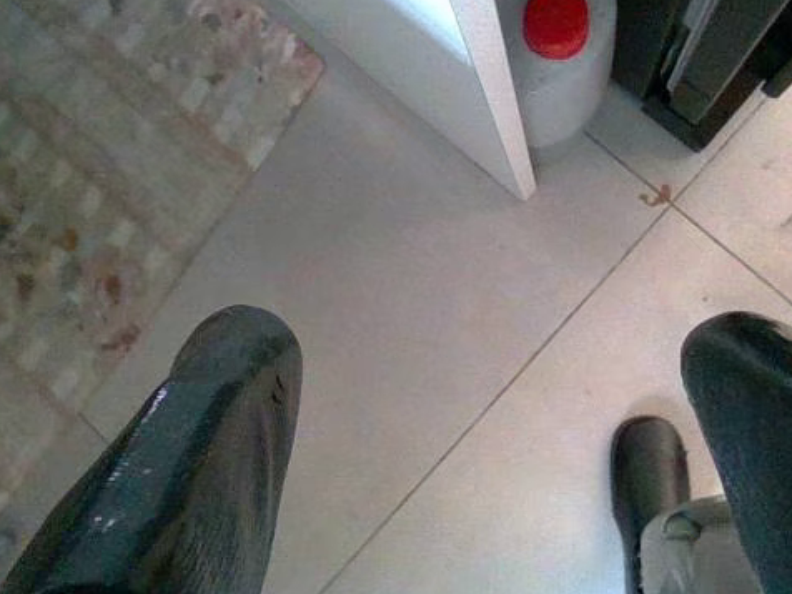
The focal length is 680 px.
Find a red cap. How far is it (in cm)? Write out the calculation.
Location: (556, 40)
Opposite edges: (523, 22), (589, 22)
Span in the image = 589 - 523 = 66 px
Physical span ≈ 4.2 cm
Depth = focal length · physical span / span in the image = 680 · 4.2 / 66 = 43.3 cm
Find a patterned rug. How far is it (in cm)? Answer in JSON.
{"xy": [67, 188], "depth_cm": 76.1}
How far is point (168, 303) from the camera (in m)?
0.734
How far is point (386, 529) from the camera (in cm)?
67.6
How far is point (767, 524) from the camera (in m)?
0.081
